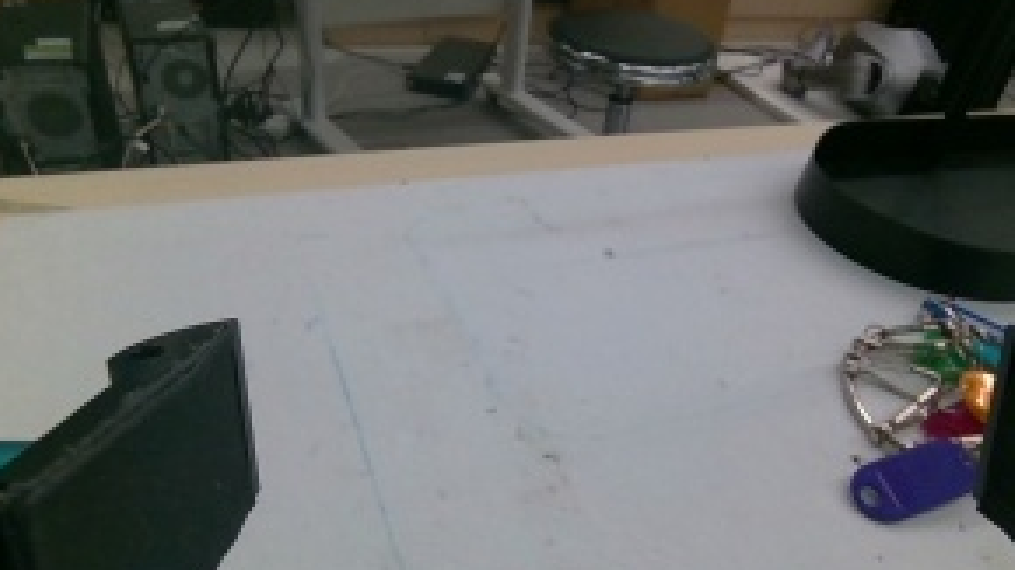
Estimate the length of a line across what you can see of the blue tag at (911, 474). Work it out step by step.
Actual span: about 2.0 cm
Endpoints: (904, 454), (923, 510)
Span in the image = sqrt((923 - 904)^2 + (510 - 454)^2) = 59 px
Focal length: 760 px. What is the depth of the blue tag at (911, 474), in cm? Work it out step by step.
Depth = focal length * actual span / span in the image = 760 * 2.0 / 59 = 25.8 cm
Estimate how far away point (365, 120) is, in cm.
206.9
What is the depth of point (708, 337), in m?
0.34
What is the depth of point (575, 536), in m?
0.24
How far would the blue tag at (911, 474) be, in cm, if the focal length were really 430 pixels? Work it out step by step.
Depth = focal length * actual span / span in the image = 430 * 2.0 / 59 = 14.6 cm
